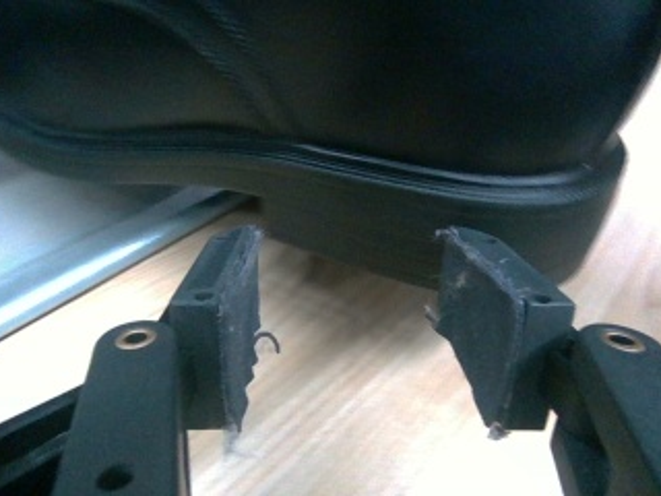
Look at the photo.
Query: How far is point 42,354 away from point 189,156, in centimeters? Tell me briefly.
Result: ~9.3 centimetres
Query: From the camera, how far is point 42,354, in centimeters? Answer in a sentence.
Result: It's 15.7 centimetres away.
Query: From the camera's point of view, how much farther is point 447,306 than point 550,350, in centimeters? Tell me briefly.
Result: Close to 2.5 centimetres.
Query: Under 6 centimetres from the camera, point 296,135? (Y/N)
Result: N
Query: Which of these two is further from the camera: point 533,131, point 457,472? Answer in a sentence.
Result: That would be point 457,472.
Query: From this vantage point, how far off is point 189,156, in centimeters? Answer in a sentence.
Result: I'd estimate 13.7 centimetres.
